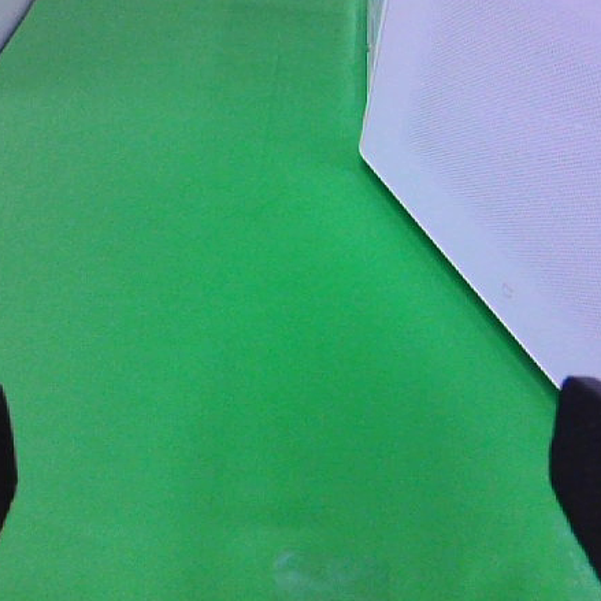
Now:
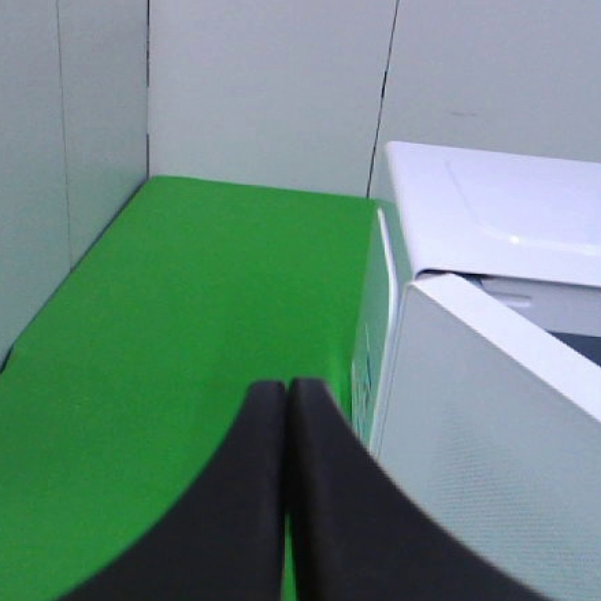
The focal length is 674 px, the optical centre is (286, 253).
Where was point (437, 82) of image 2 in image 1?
out of view
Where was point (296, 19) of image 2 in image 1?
out of view
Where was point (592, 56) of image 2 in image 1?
out of view
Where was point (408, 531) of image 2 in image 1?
on the gripper
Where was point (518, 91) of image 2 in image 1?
out of view
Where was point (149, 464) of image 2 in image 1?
[186, 66]
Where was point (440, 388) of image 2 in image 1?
out of view
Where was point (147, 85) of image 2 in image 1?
out of view
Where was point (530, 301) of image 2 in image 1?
out of view
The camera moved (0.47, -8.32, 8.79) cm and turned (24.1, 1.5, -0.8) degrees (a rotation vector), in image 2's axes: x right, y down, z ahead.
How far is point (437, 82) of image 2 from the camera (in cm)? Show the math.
In image 1: out of view, so can't triangulate
Estimated depth ≈ 106.9 cm
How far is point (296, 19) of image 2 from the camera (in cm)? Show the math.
In image 1: out of view, so can't triangulate
Estimated depth ≈ 105.8 cm
